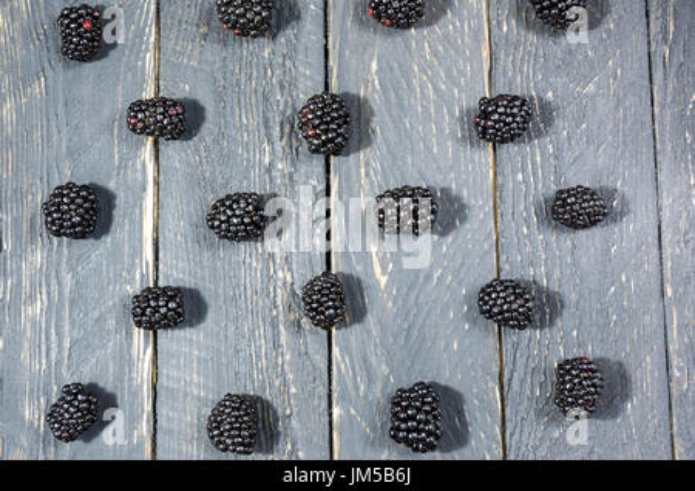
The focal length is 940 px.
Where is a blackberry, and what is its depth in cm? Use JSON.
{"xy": [416, 417], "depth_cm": 36.9}
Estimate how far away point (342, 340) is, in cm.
39.3
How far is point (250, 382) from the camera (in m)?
0.392
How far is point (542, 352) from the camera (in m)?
0.394
